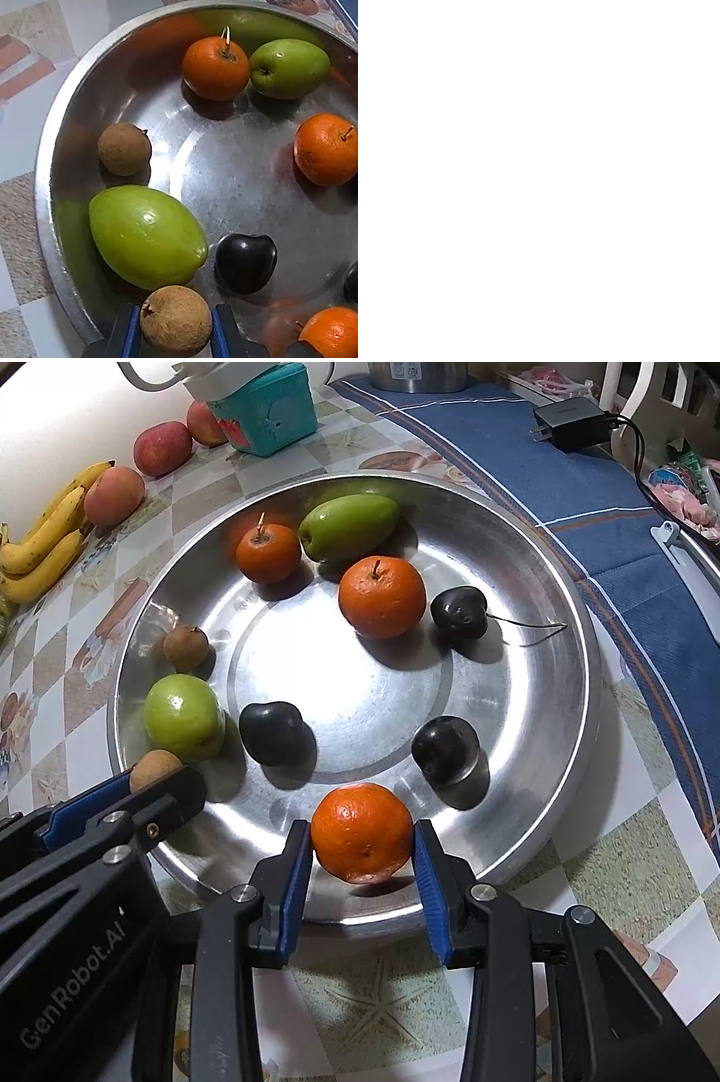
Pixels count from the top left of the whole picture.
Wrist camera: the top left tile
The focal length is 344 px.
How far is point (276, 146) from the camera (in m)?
0.188
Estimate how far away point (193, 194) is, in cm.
17.2
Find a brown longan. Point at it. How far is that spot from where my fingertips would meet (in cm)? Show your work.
Where the fingertips would meet: at (170, 312), depth ≈ 13.1 cm
Brown longan: at (175, 320), depth ≈ 10.9 cm
Forward = object depth - fingertip depth = 10.9 - 13.1 = -2.2 cm
Right of the fingertips ≈ 0.2 cm
Down from the fingertips ≈ -0.3 cm
Distance = √(forward² + right² + down²) = √((-2.2)² + 0.2² + (-0.3)²) = 2.2 cm
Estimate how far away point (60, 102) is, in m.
0.138
